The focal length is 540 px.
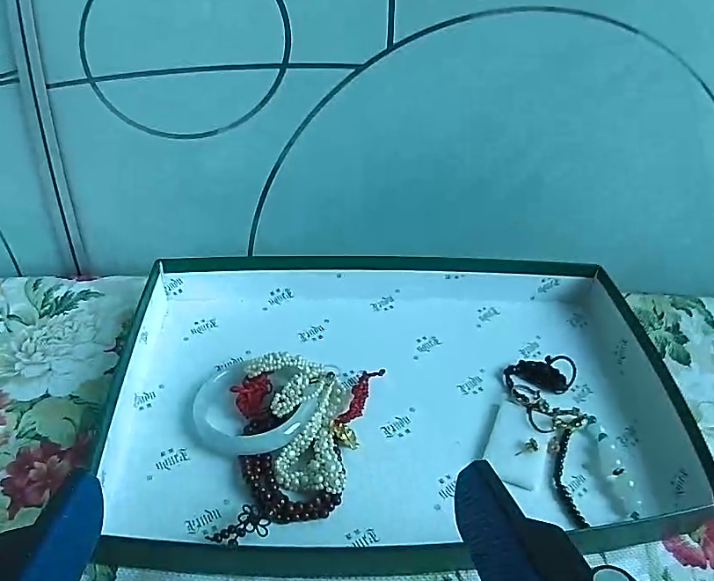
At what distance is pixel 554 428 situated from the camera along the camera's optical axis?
0.966ft

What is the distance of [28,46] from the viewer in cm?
30.9

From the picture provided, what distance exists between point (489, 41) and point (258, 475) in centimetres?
31.8

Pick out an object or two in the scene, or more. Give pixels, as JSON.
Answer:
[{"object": "box", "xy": [389, 546]}]

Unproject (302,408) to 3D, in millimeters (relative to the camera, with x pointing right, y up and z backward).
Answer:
(-28, -61, -277)

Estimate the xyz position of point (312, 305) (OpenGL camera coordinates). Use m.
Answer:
(-0.031, -0.011, -0.375)

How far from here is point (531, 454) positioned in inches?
11.14

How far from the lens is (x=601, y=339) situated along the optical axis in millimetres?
371

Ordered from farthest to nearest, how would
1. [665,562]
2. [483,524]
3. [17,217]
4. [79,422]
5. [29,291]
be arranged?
1. [17,217]
2. [29,291]
3. [79,422]
4. [665,562]
5. [483,524]

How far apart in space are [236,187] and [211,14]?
0.14m

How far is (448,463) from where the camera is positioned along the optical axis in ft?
0.92

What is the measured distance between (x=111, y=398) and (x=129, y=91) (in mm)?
224

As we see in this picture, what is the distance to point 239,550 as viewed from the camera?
197 mm

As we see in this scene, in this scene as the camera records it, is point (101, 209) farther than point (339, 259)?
Yes

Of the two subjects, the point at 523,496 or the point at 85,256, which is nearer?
the point at 523,496

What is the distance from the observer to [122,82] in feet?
1.12

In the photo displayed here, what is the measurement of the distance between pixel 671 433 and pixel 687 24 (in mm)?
307

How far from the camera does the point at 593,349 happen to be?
14.31 inches
